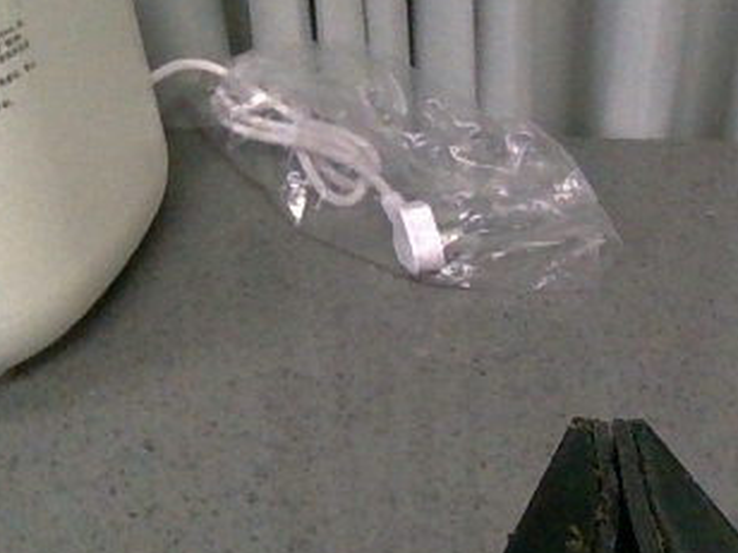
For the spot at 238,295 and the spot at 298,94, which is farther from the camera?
the spot at 298,94

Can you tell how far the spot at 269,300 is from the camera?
about 46.3 cm

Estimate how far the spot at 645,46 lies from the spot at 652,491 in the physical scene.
about 52.3 cm

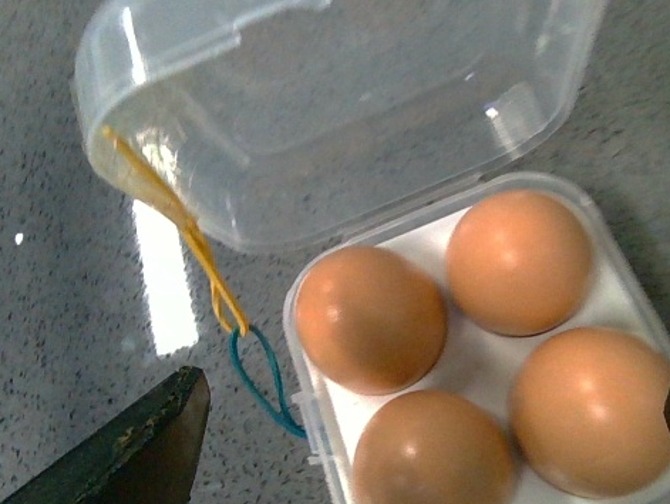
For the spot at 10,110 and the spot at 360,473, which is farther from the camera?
the spot at 10,110

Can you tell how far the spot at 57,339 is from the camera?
about 24.2 cm

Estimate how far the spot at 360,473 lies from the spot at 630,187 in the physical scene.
about 14.1 cm

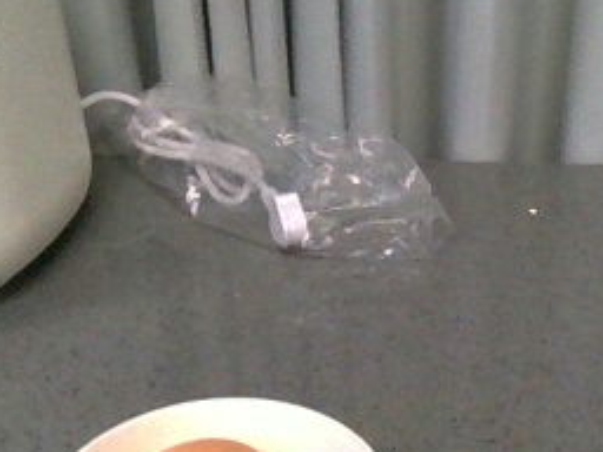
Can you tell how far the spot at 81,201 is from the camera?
about 60.0 cm

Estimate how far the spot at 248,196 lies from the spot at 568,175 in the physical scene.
about 24.0 cm

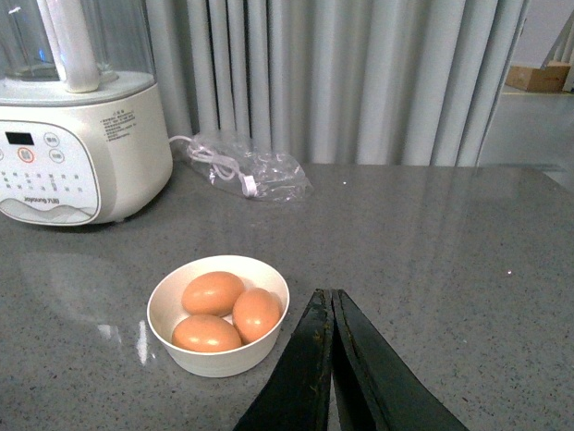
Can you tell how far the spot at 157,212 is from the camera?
about 53.9 cm

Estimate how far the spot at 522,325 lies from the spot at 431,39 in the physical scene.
about 47.1 cm

